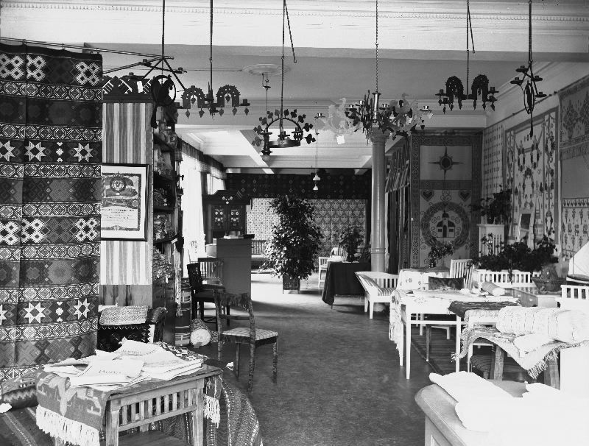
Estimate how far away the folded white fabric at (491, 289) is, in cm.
643.4
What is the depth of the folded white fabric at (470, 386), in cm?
215.2
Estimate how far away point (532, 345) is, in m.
3.004
